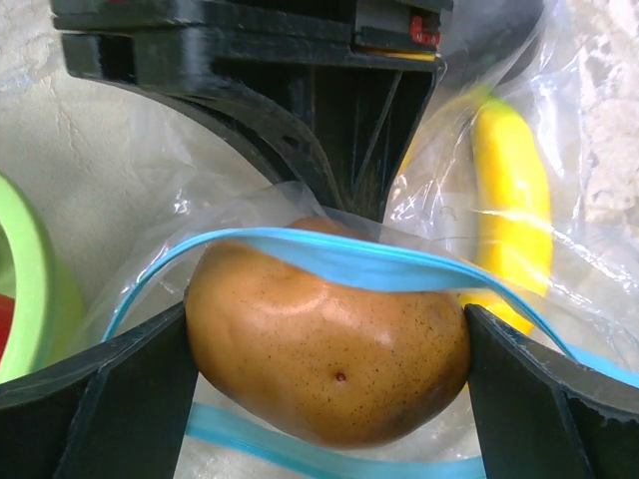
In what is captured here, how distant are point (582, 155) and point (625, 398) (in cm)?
21.0

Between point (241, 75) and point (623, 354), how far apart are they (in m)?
0.223

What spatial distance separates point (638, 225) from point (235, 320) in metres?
0.228

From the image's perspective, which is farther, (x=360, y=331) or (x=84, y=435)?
(x=360, y=331)

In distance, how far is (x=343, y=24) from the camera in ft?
0.349

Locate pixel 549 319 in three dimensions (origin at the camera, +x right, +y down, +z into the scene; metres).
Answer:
(0.115, 0.040, 0.205)

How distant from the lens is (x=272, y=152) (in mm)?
144

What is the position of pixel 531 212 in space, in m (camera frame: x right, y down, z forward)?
(0.101, -0.013, 0.197)

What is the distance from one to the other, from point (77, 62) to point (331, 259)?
7.7cm

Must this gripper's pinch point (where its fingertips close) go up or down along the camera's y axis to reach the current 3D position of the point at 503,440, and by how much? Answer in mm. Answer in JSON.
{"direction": "down", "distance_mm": 24}

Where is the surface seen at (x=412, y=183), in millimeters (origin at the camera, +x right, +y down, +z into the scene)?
(50, -30, 227)

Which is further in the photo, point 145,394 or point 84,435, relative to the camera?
point 145,394

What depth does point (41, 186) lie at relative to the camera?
227 mm

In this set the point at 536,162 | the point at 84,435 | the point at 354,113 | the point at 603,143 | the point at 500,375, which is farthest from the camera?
the point at 603,143

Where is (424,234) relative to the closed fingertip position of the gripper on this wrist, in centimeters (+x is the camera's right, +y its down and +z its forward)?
(4.9, -2.8, 7.0)

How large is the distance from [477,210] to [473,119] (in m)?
0.052

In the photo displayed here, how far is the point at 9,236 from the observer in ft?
0.448

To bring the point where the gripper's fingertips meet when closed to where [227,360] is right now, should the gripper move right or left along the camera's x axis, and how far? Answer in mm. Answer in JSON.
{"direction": "left", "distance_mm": 30}

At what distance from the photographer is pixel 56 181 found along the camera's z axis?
228mm

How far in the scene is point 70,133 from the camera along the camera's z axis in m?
0.236

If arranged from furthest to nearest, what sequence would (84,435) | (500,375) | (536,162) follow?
1. (536,162)
2. (500,375)
3. (84,435)

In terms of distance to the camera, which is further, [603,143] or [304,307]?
[603,143]

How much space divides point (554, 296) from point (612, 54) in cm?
16.6

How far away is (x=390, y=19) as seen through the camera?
116 mm

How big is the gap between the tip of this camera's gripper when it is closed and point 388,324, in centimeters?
4.0

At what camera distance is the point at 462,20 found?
0.646ft

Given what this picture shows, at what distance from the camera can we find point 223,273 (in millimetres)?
121
